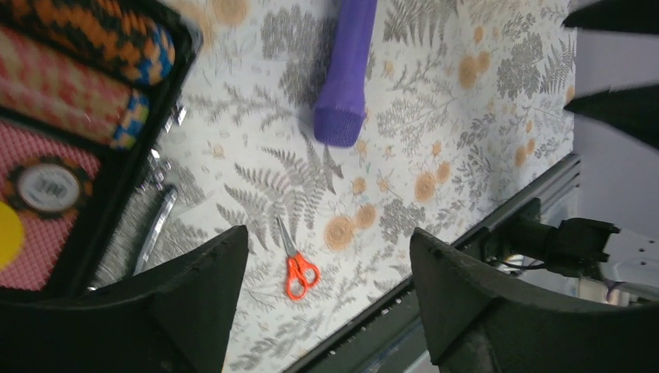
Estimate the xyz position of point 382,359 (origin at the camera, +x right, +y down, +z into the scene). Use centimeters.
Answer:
(6.9, 22.7, 44.5)

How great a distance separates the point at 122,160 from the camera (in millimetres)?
206

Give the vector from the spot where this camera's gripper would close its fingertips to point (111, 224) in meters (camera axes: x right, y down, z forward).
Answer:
(-0.134, 0.002, 0.056)

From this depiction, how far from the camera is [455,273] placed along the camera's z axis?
0.091 m

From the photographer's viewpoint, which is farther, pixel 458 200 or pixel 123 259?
pixel 458 200

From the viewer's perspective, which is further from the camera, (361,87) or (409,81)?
(409,81)

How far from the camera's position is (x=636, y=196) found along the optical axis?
70.3 centimetres

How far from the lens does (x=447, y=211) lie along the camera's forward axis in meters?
0.484

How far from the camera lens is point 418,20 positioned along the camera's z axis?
388 millimetres

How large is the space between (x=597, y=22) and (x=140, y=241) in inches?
14.08

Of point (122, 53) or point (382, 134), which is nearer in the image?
point (122, 53)

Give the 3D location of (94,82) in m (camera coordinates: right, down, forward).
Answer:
(-0.134, -0.061, 0.187)

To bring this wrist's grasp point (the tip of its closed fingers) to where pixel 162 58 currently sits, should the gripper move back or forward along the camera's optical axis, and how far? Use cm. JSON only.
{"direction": "forward", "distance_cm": 5.8}

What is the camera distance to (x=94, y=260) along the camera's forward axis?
0.668ft

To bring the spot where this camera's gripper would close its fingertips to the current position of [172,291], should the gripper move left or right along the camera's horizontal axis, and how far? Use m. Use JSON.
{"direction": "left", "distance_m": 0.035}

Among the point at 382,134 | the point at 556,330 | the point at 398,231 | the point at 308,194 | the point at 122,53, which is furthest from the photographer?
the point at 398,231

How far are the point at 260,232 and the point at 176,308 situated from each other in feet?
0.770

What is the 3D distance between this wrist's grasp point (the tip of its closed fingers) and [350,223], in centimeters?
22.8

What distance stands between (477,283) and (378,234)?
32.6cm

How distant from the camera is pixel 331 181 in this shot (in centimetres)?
35.1

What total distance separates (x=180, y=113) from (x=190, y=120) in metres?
0.036

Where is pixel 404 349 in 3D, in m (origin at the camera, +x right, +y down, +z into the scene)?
(0.104, 0.225, 0.470)

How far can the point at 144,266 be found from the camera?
0.822 ft

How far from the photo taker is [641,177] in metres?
0.685

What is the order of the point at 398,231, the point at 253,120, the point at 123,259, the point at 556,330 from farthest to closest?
the point at 398,231, the point at 253,120, the point at 123,259, the point at 556,330

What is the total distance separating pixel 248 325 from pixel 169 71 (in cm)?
23.5

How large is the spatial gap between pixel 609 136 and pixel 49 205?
0.915 meters
